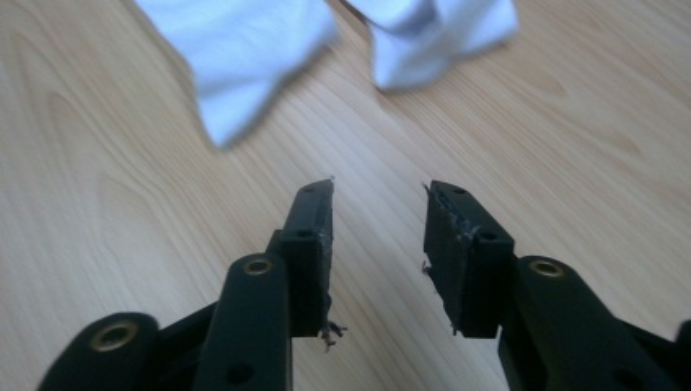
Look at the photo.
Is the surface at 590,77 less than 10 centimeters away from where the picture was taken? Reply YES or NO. NO
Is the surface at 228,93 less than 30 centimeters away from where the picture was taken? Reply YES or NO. YES
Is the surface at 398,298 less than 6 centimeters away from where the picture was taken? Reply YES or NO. NO
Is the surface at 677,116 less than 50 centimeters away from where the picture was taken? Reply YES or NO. YES
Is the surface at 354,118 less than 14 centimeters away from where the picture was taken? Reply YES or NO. NO
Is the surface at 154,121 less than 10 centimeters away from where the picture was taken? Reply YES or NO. NO
